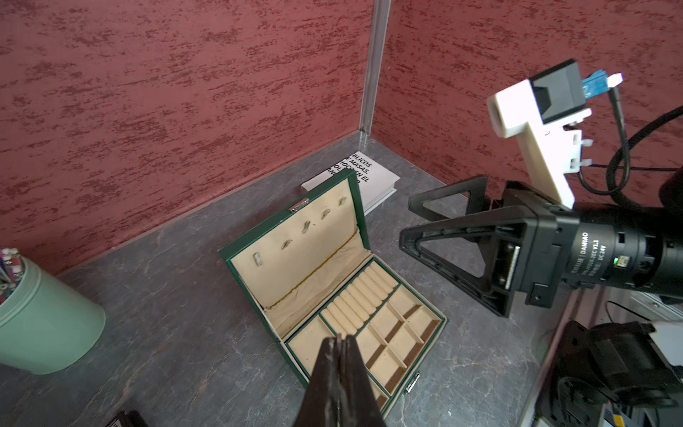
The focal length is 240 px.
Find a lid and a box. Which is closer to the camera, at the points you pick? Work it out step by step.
Lid: pixel (271, 258), depth ≈ 35.0 cm
Box: pixel (318, 286), depth ≈ 41.4 cm
Compare the depths: 35.0 < 41.4
Closer: lid
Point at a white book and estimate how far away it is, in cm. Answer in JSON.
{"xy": [378, 180], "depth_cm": 64.4}
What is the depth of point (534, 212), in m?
0.14
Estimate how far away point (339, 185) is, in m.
0.41
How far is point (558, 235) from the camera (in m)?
0.14
